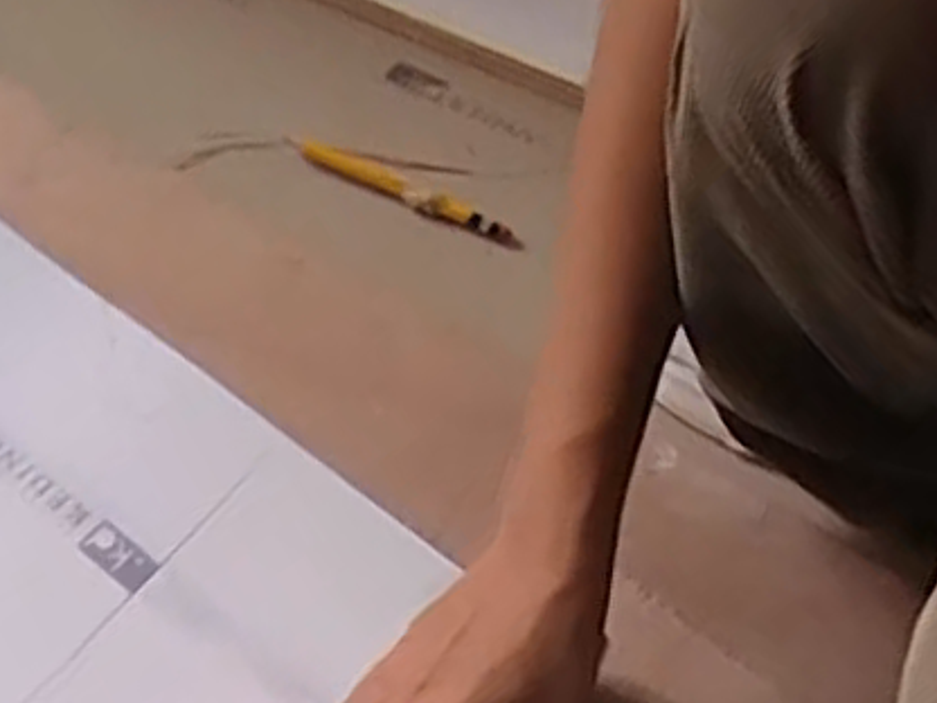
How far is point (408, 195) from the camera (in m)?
0.742
